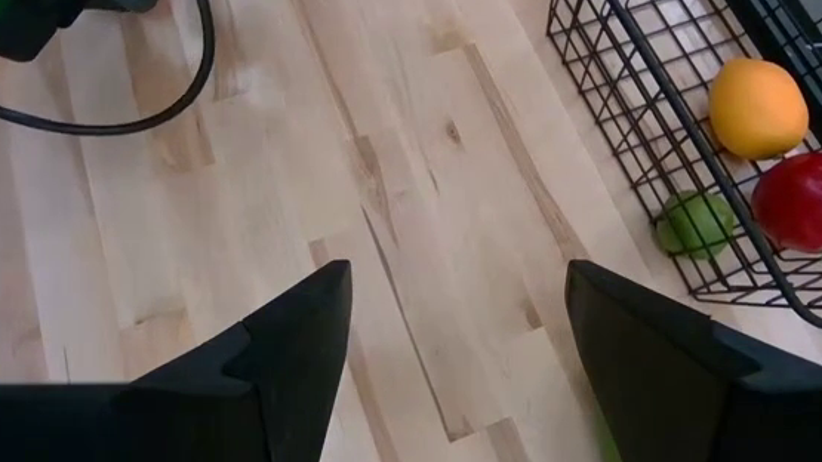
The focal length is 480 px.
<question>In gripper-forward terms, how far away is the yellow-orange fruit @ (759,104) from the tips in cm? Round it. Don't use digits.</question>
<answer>Twenty-four centimetres</answer>
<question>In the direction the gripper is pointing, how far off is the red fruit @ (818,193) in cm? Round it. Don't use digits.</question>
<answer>Nineteen centimetres</answer>
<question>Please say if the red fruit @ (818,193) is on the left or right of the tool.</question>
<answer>Right</answer>
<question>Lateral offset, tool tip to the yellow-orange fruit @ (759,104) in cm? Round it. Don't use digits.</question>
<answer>Twenty-two centimetres right</answer>
